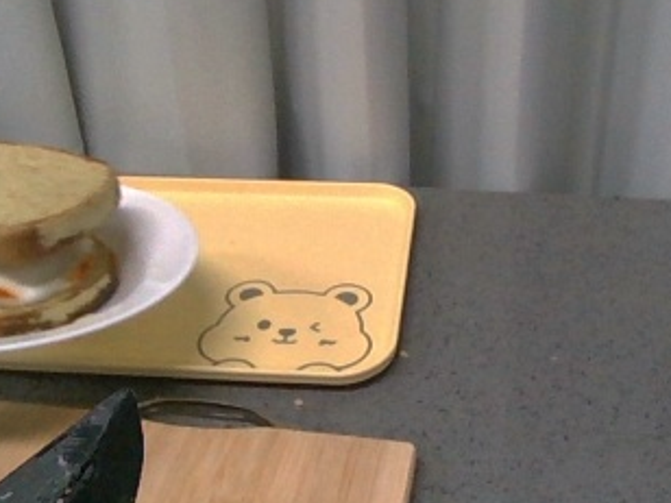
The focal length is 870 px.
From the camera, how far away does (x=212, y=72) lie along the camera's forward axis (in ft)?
2.232

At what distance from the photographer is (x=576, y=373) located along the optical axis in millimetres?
506

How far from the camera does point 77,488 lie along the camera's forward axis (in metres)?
0.085

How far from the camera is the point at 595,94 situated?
683 mm

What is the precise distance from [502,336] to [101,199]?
25.3cm

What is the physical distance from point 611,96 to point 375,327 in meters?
0.291

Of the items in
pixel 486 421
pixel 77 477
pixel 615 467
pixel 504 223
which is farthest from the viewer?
pixel 504 223

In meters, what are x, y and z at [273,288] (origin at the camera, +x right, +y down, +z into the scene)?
(-0.041, 0.025, 0.595)

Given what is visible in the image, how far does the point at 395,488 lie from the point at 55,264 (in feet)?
0.667

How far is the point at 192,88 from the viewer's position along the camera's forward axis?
685 mm

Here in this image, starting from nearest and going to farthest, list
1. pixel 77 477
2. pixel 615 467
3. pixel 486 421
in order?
pixel 77 477 → pixel 615 467 → pixel 486 421

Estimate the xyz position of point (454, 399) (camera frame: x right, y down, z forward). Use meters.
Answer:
(0.068, 0.084, 0.495)

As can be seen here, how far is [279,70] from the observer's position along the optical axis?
713mm

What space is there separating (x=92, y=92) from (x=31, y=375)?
279 mm

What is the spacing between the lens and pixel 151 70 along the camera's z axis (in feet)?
2.260

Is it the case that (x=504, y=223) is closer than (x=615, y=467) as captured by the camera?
No

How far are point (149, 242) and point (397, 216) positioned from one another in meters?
0.227

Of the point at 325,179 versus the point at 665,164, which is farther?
the point at 325,179

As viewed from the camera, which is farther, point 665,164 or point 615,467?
point 665,164

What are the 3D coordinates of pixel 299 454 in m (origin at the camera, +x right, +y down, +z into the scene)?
(-0.017, 0.101, 0.439)

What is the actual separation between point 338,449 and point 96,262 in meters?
0.164

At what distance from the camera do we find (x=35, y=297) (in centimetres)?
44.3

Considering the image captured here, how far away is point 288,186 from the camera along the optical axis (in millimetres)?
706
